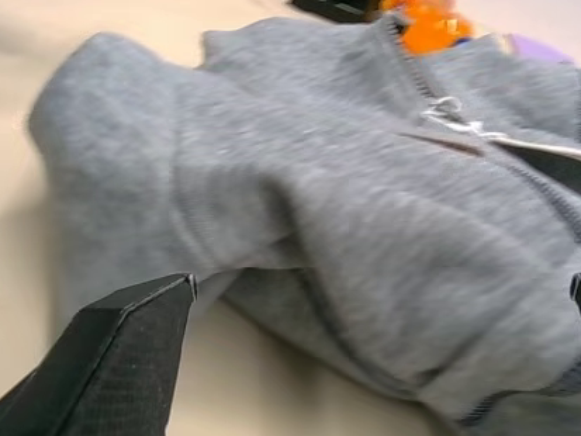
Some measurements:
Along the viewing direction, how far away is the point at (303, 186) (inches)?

6.1 inches

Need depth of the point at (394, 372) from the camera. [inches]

6.6 inches

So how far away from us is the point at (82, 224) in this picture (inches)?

7.4 inches

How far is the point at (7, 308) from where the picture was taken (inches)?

7.6 inches

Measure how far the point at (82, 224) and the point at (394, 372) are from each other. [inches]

4.3 inches

